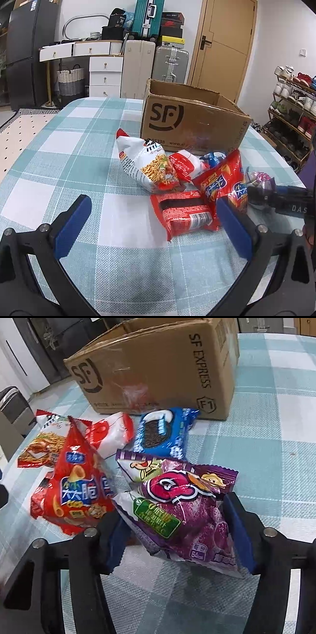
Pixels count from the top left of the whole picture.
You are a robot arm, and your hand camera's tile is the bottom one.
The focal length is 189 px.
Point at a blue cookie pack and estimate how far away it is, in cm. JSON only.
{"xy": [162, 429], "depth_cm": 19.1}
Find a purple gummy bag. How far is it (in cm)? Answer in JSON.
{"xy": [189, 514], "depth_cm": 9.5}
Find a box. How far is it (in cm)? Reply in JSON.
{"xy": [165, 367], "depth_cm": 18.3}
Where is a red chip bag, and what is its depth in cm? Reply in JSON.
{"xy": [79, 486], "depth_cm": 13.1}
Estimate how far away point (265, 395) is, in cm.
23.0
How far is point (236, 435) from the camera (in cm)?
19.9
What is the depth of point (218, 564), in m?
0.09
